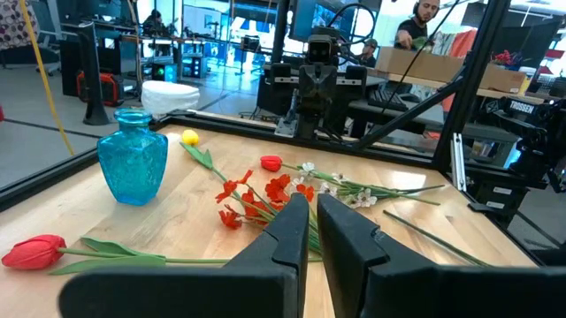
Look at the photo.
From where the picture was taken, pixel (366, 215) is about 48.3 cm away.
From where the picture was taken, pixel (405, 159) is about 77.5 cm away.
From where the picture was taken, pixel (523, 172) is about 75.0 cm away.
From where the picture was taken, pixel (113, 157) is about 36.7 cm away.
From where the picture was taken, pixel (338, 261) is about 7.9 cm away.
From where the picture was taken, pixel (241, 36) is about 420.2 cm away.
